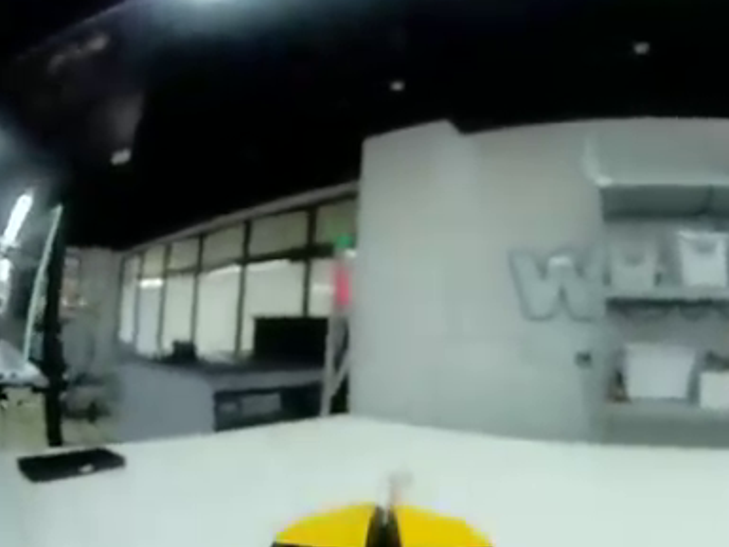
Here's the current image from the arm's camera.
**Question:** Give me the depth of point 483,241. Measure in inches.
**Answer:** About 103.6 in.

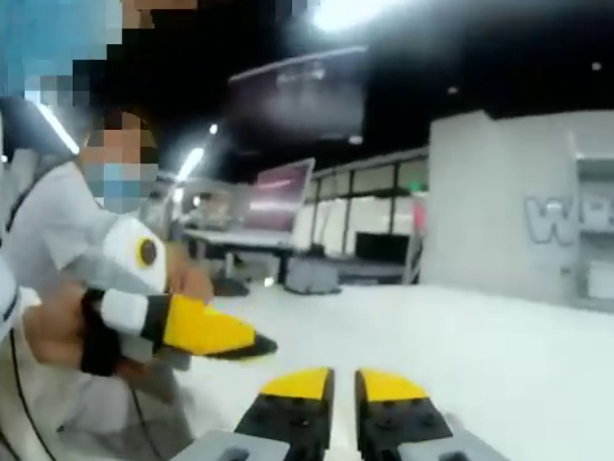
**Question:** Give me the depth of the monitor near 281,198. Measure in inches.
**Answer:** About 33.6 in.

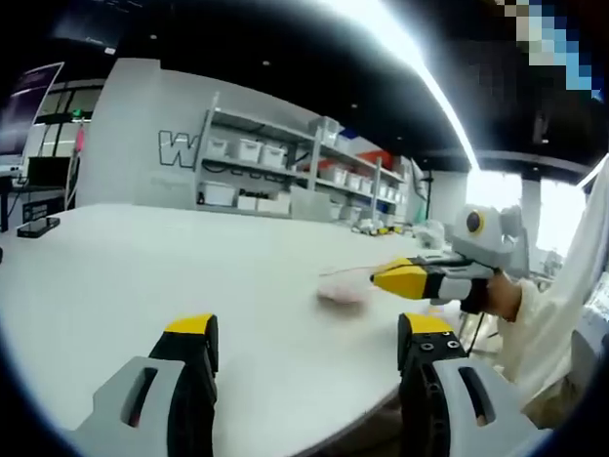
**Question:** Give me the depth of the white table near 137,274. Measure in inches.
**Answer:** About 7.7 in.

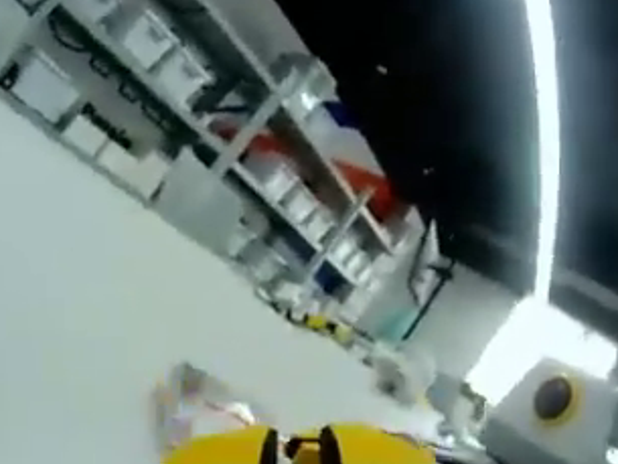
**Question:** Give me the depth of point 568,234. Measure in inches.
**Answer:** About 143.8 in.

